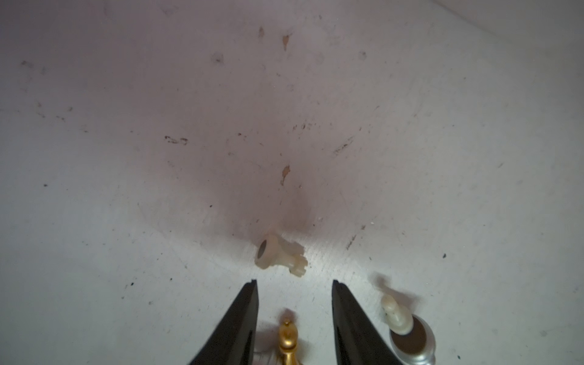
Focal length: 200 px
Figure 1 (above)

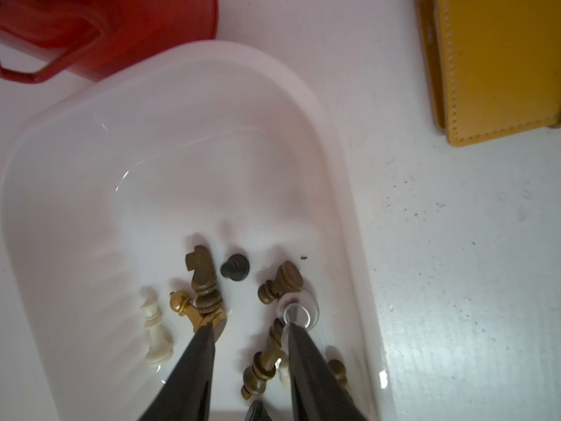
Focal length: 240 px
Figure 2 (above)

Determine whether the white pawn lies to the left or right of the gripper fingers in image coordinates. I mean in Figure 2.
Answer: Left.
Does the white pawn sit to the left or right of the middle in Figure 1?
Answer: Right.
